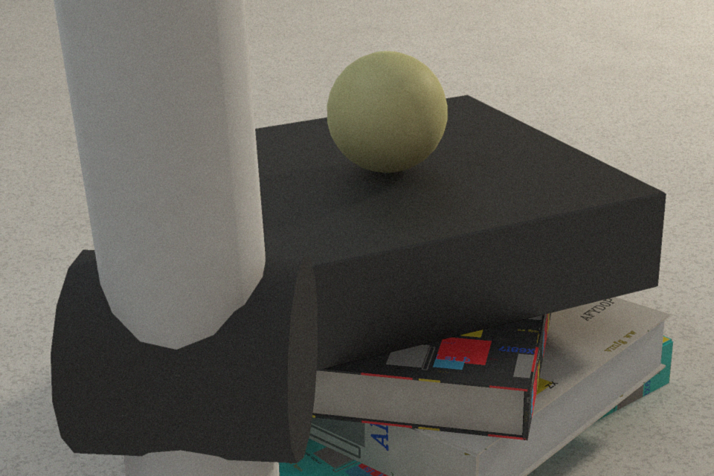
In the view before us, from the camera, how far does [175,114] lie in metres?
0.330

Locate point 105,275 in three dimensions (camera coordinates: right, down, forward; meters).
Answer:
(-0.074, 0.011, 0.366)

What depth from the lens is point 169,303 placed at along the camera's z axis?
1.178 feet

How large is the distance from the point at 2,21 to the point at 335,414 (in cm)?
106.8

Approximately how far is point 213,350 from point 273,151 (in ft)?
0.866

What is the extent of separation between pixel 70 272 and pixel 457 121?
12.54 inches

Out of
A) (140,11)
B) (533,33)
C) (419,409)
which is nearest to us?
(140,11)

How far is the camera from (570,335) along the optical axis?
0.586 meters

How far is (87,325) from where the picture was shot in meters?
0.372

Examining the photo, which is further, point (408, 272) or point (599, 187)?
point (599, 187)

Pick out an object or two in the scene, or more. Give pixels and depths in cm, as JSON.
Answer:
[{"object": "ball", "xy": [387, 111], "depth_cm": 55.3}]

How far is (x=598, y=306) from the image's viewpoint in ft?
2.013

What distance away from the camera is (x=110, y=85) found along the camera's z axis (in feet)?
1.069

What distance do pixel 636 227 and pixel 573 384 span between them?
0.253 feet

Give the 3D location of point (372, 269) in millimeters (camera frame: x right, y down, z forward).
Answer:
(6, 13, 503)

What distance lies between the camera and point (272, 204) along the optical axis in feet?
1.813

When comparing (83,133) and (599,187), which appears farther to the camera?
(599,187)

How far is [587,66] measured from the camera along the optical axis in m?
1.228
